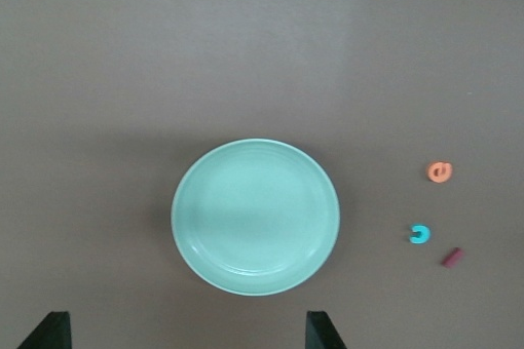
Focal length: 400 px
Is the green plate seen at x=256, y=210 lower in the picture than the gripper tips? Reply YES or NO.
NO.

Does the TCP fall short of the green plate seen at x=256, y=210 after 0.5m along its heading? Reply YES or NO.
NO.

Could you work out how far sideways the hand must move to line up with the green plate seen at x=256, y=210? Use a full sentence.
Seen from the wrist camera, the green plate seen at x=256, y=210 is offset from the fingertips by 61mm right.

